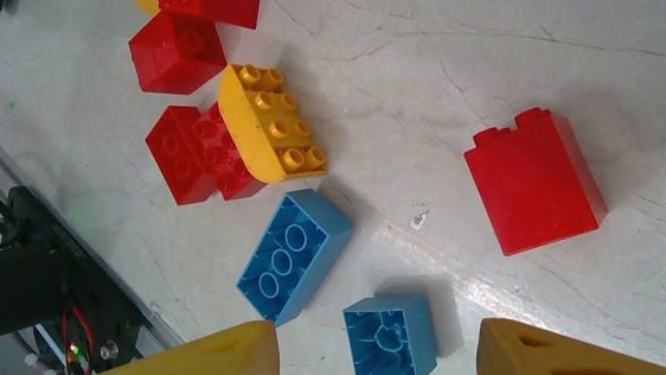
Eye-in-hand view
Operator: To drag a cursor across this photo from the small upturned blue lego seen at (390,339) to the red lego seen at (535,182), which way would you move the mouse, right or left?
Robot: Right.
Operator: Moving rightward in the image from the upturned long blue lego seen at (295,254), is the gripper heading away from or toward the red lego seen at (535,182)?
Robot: Toward.
